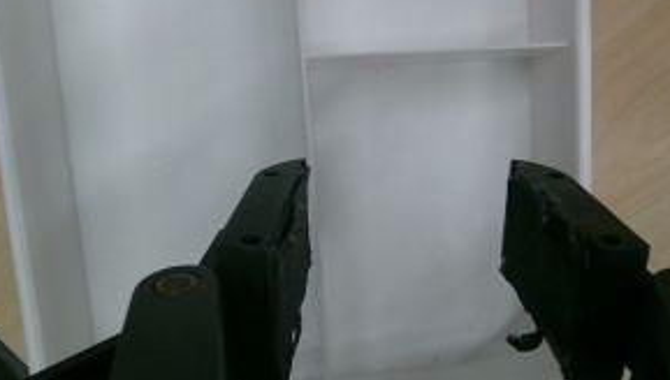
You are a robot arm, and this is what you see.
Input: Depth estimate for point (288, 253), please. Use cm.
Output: 8.5 cm
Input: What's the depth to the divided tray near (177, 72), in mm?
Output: 155 mm
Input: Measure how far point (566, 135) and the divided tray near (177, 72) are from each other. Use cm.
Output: 11.8 cm
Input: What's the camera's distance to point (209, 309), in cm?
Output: 6.8 cm
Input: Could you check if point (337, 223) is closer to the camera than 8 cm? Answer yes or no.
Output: no
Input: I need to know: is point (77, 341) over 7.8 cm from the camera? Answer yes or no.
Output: yes
